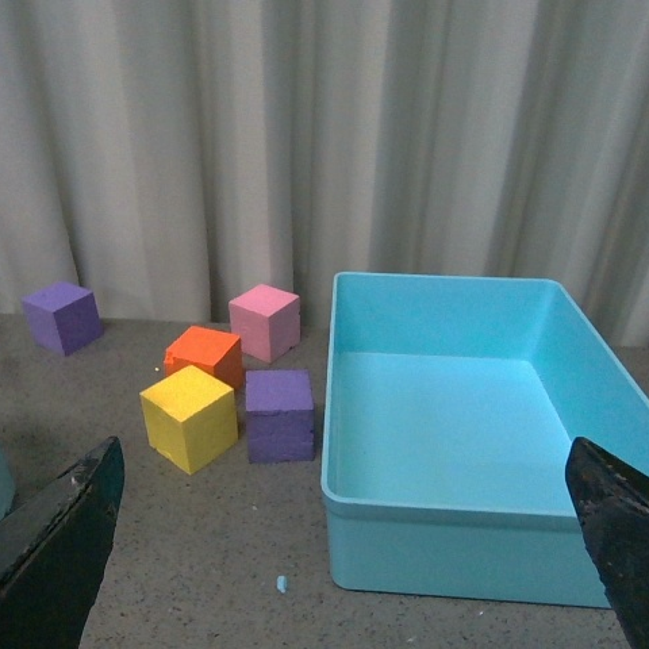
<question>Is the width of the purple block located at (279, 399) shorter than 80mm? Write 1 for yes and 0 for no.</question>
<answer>1</answer>
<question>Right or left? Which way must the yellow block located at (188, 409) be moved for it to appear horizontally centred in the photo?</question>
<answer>Right</answer>
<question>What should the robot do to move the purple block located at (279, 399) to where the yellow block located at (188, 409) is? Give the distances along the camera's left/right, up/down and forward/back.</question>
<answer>Left 76mm; down 6mm; back 13mm</answer>
